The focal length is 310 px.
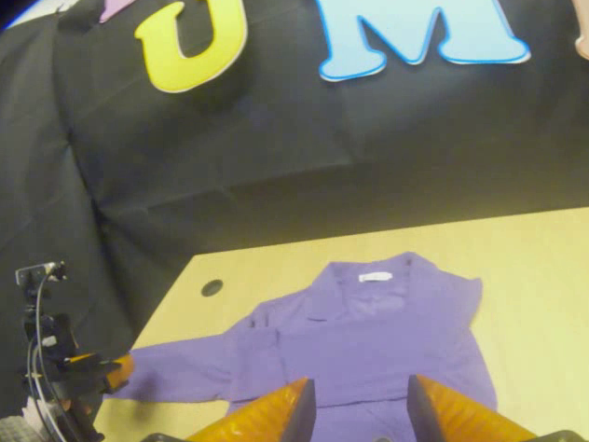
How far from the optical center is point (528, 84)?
365 millimetres

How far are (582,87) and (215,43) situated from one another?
0.735 m

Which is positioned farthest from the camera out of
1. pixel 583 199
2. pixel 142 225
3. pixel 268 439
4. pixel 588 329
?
pixel 142 225

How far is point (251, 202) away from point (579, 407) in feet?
2.373

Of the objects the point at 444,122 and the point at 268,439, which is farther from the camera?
the point at 444,122

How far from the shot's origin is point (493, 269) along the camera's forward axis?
41.1 cm

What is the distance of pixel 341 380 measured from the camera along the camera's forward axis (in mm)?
318

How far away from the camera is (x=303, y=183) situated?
61.9 centimetres

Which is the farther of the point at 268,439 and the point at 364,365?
the point at 364,365

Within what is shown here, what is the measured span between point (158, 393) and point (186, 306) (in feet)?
0.773

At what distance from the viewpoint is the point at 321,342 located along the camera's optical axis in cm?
39.4

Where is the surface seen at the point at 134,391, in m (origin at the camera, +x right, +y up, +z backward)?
(-0.309, -0.319, -0.398)

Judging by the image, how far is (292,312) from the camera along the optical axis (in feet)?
1.558

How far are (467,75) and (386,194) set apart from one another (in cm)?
31.2

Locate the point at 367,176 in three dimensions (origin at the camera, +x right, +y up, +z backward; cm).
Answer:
(14.1, 10.1, -57.2)

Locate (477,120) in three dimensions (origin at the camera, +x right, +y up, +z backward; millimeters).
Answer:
(315, 219, -441)

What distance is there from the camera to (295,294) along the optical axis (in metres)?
0.519

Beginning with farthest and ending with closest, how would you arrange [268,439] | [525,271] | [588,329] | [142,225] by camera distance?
[142,225] > [525,271] > [588,329] > [268,439]

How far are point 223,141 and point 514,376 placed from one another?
691 mm

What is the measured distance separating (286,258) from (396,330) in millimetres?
333

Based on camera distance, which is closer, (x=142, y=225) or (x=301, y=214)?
(x=301, y=214)

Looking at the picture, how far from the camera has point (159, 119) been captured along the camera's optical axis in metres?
0.631

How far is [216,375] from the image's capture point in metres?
0.391
